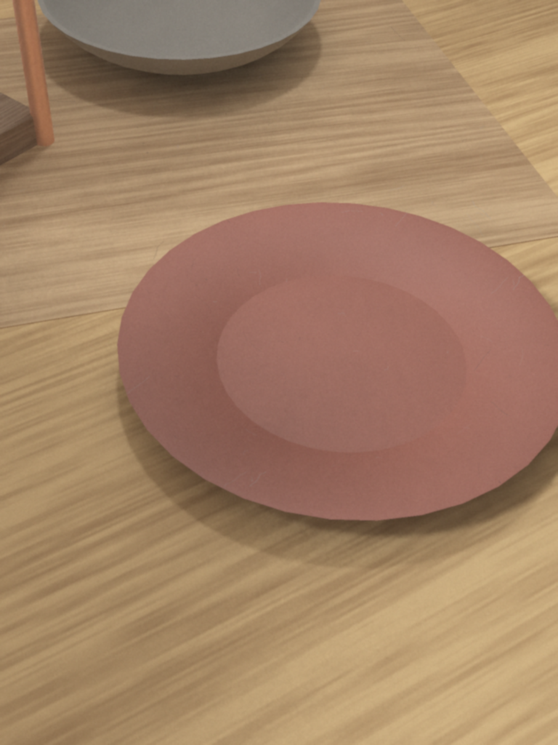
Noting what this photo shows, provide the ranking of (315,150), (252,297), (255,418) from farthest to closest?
1. (315,150)
2. (252,297)
3. (255,418)

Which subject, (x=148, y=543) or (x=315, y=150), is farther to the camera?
(x=315, y=150)

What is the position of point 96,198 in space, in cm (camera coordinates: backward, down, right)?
(-48.5, -8.2, -8.6)

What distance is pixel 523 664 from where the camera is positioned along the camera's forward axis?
323 millimetres

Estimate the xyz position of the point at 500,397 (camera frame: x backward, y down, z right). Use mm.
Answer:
(-388, 9, 84)

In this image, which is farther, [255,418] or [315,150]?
[315,150]

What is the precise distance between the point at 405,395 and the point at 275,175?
15.8 centimetres

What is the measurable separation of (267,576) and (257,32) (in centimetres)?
36.6

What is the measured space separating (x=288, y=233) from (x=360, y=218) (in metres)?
0.034

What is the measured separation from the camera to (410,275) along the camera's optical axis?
0.442 m

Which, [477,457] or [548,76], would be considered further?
[548,76]

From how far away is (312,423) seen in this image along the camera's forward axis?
384 millimetres

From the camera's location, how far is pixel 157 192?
1.606 feet

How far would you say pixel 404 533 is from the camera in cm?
35.6

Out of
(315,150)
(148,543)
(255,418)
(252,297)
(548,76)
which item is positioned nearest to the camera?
(148,543)

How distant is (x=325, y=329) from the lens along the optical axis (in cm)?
42.1

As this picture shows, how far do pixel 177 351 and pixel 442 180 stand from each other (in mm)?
181

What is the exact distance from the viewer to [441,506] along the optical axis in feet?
1.136

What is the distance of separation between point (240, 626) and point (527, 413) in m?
0.134

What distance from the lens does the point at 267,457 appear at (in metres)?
0.364

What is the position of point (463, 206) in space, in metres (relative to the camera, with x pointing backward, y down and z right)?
(-0.490, -0.079, 0.088)

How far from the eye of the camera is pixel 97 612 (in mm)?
331

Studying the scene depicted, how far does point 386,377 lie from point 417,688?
12.9 cm
